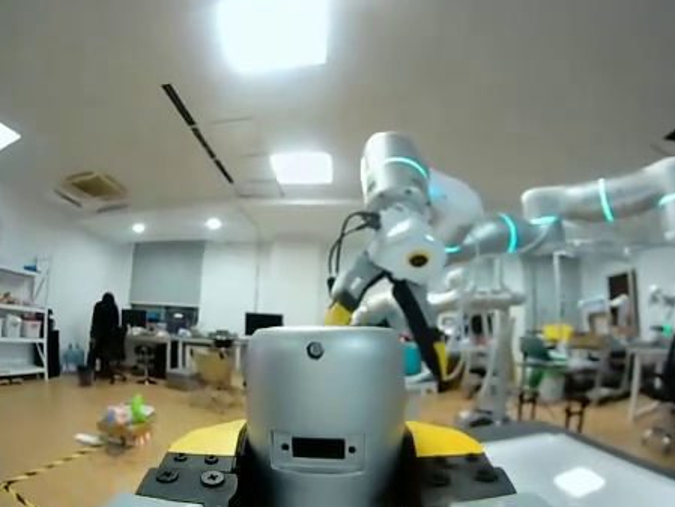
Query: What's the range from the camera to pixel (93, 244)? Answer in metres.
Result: about 4.23 meters
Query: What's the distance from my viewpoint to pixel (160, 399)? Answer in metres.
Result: about 3.15 meters
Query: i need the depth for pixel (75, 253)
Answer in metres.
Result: about 3.81 meters
